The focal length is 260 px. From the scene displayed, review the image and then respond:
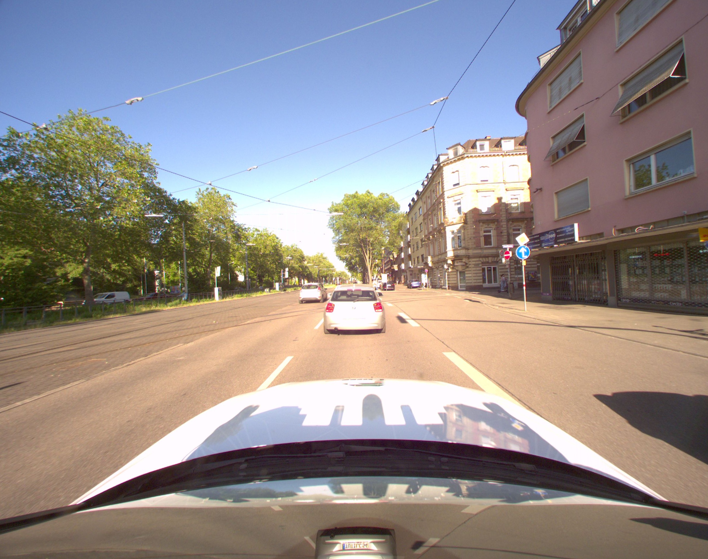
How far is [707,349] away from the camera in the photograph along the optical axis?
527 centimetres

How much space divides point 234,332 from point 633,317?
42.7 ft

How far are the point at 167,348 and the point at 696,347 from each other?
1152cm

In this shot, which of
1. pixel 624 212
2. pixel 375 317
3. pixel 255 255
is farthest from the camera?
pixel 255 255

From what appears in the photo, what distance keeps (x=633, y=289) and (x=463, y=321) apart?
7952mm

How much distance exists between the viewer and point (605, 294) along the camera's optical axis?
40.3ft

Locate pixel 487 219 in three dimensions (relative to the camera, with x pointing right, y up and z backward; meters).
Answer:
(14.71, 6.67, -30.43)

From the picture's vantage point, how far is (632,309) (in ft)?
34.5

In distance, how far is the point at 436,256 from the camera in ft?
125

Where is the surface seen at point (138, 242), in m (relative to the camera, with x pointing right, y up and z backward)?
(-27.22, 4.37, -32.77)

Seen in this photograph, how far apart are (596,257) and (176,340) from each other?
1796 cm

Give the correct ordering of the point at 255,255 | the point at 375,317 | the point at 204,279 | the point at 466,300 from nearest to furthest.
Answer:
1. the point at 375,317
2. the point at 466,300
3. the point at 204,279
4. the point at 255,255

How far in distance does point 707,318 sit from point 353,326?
419 inches

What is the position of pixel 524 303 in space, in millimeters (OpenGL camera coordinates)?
(8991, -1374, -14386)

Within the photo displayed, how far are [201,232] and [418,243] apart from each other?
36884mm

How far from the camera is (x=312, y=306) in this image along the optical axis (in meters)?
16.1

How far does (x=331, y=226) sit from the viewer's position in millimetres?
48436

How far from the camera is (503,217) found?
30380 mm

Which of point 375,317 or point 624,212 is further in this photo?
point 624,212

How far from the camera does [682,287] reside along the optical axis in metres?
9.36

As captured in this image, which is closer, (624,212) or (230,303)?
(624,212)

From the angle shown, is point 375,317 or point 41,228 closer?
point 375,317

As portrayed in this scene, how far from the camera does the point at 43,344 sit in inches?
303
